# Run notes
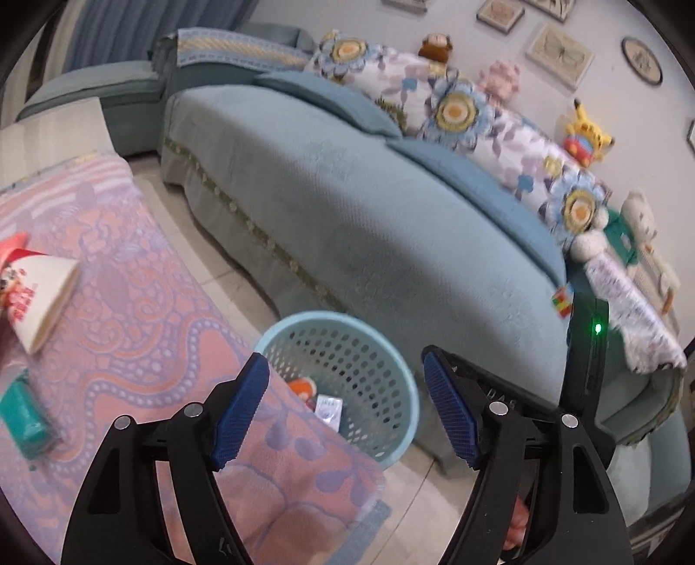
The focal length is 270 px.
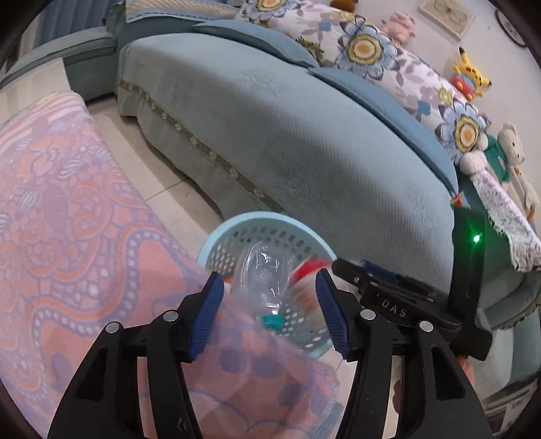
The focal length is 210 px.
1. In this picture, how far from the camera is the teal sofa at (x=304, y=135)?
~35.5 cm
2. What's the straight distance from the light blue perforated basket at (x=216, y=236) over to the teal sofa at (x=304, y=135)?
~23.6 cm
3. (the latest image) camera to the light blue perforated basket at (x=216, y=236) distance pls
~31.7 cm
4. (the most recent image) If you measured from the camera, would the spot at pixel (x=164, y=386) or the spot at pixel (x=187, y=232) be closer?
the spot at pixel (x=164, y=386)
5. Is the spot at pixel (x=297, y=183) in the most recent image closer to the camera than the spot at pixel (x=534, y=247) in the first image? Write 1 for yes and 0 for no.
1
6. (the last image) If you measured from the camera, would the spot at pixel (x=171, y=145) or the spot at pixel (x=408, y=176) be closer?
the spot at pixel (x=408, y=176)
